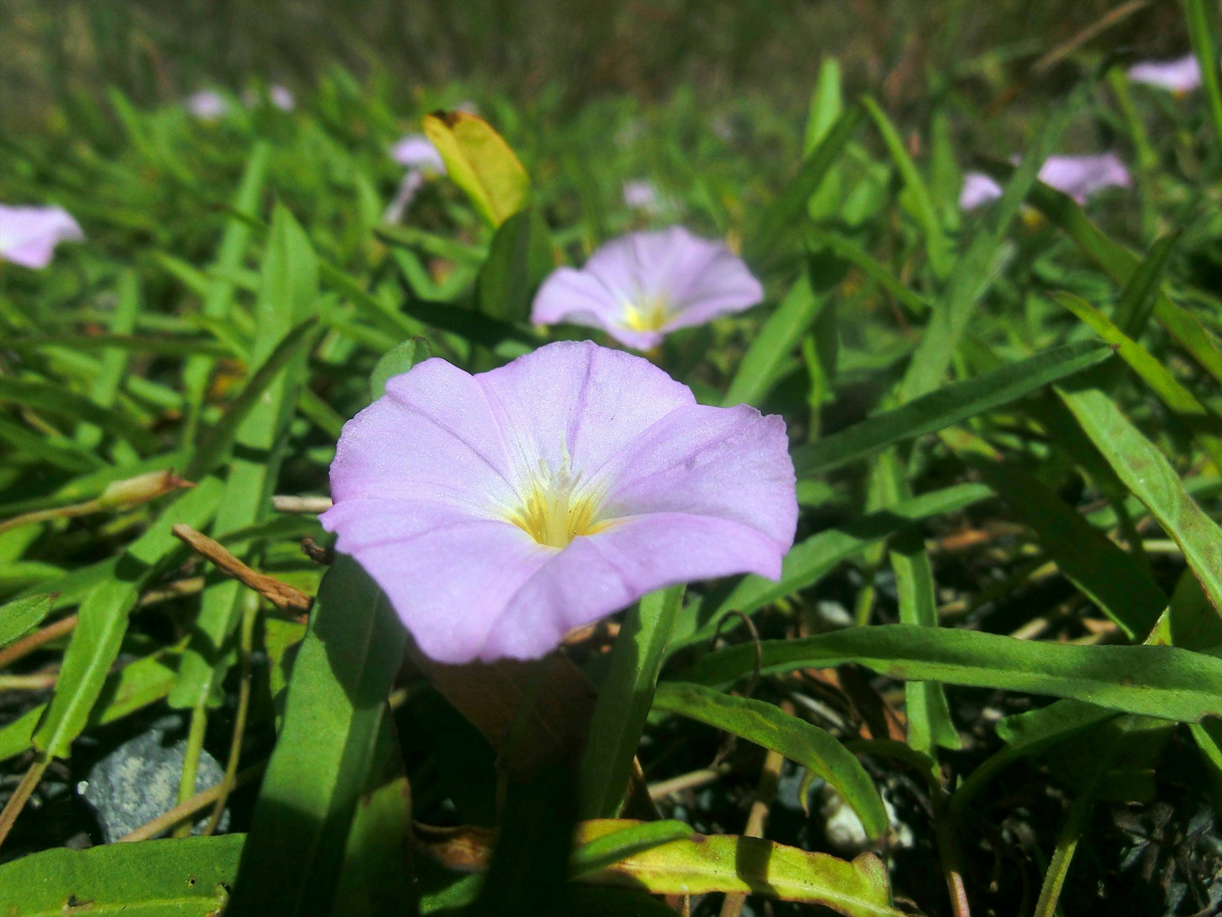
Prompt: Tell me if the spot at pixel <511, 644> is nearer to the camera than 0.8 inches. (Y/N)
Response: N

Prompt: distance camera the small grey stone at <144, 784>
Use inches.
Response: around 2.5 inches

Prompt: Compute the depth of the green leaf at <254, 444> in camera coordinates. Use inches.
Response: around 3.2 inches

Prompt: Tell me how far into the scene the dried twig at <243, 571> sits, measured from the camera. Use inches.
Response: around 2.5 inches

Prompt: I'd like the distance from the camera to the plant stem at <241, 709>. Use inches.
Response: around 2.5 inches

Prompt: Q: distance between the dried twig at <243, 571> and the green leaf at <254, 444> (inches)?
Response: around 0.8 inches

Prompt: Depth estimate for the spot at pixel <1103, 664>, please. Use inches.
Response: around 2.2 inches

